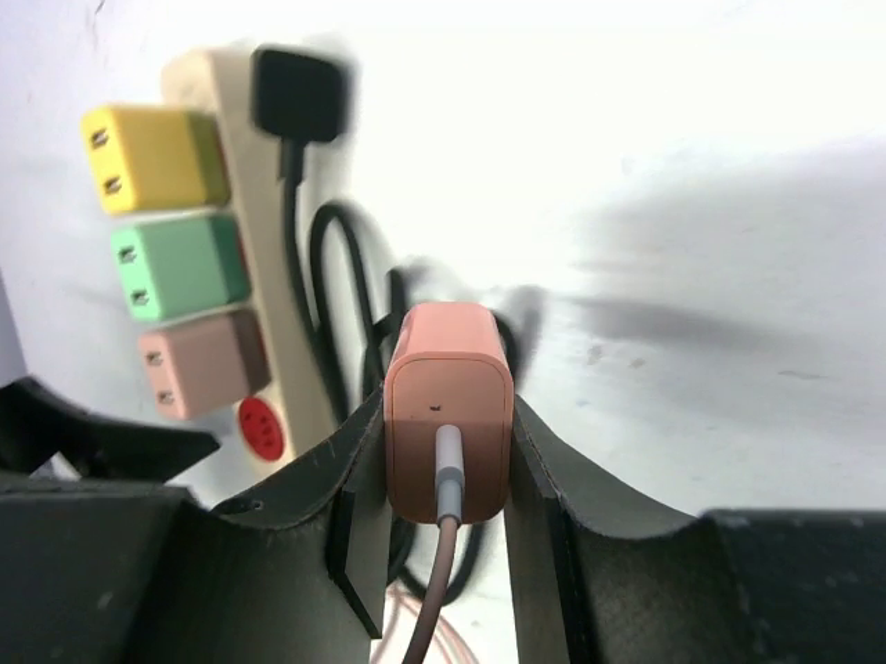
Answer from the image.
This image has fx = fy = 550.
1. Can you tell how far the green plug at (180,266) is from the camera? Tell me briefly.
That's 22.7 cm.
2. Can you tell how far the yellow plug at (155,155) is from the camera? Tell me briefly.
That's 21.6 cm.
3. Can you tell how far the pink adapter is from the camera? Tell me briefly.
That's 11.7 cm.
